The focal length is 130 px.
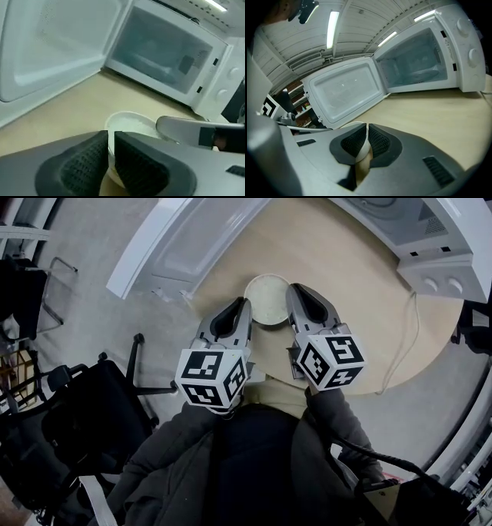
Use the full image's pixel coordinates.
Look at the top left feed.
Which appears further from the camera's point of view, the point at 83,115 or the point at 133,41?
the point at 133,41

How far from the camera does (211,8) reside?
2.86m

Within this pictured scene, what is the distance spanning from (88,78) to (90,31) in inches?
5.14

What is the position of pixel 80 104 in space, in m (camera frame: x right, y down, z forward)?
(-0.073, 0.013, 0.221)

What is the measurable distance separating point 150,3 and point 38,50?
33.4cm

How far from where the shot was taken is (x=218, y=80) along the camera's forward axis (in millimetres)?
349

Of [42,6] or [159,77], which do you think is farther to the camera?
[159,77]

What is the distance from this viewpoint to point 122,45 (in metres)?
0.36

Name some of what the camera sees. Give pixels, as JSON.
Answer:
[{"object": "bowl", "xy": [132, 124]}]

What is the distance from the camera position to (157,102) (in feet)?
1.24

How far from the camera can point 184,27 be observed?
0.32 m

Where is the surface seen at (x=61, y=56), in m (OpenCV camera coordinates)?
(-0.084, -0.055, 0.156)

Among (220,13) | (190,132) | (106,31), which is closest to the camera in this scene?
(190,132)

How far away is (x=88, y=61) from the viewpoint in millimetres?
252

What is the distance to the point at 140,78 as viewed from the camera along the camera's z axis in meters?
0.40

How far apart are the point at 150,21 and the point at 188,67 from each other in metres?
0.18

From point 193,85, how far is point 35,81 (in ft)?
1.39

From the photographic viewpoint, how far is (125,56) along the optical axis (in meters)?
0.38
